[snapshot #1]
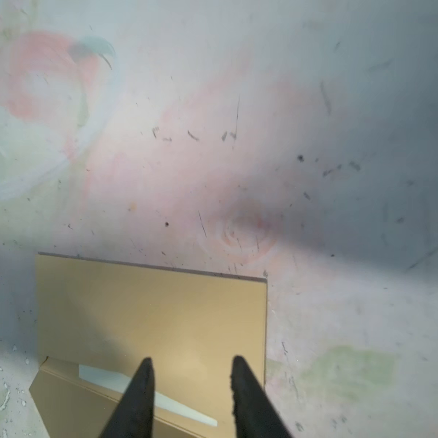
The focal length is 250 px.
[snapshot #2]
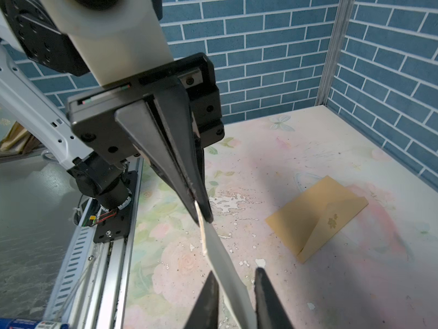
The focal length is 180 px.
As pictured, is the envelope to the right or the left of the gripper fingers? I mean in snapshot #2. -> right
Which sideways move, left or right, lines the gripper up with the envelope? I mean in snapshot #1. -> left
